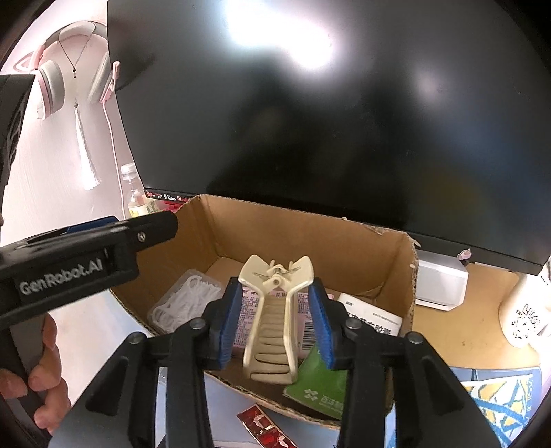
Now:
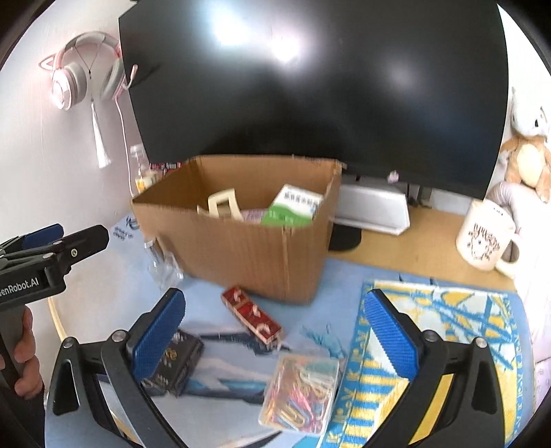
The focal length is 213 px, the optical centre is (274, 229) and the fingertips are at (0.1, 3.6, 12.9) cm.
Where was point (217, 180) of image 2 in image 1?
[231, 230]
